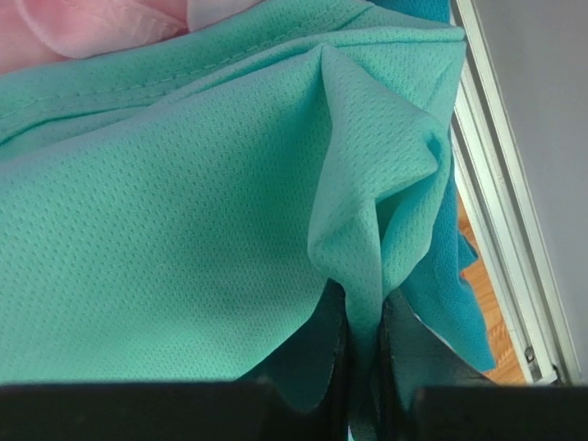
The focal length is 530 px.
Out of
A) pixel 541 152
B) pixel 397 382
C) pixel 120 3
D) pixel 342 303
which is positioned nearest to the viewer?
pixel 397 382

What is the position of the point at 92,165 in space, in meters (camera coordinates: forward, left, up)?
(0.127, 0.045, 0.012)

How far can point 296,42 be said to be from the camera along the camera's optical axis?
0.137 metres

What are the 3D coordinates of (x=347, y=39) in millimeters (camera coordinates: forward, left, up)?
(136, -14, 47)

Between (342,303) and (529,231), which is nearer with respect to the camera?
(342,303)

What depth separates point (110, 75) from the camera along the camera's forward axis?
0.459 ft

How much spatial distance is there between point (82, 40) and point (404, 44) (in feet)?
0.264

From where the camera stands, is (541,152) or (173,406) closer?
(173,406)

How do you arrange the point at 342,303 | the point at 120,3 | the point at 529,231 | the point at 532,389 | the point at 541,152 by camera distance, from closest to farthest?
1. the point at 532,389
2. the point at 342,303
3. the point at 120,3
4. the point at 541,152
5. the point at 529,231

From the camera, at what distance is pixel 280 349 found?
91mm

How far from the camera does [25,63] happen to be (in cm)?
14.2

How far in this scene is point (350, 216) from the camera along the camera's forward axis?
4.55 inches

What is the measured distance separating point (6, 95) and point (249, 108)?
0.059 m

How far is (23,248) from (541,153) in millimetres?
275

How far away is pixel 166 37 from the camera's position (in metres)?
0.141

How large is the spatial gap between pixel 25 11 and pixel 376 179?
0.090 m

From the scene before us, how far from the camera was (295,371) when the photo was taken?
3.15 inches

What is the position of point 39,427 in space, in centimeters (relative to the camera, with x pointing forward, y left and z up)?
(3.4, 1.5, -1.2)

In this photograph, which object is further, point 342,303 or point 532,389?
point 342,303

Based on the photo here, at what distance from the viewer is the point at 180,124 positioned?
0.130 metres

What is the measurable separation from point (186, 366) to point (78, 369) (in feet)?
0.090

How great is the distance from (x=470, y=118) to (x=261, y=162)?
20.8 centimetres

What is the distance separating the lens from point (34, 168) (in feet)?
0.413
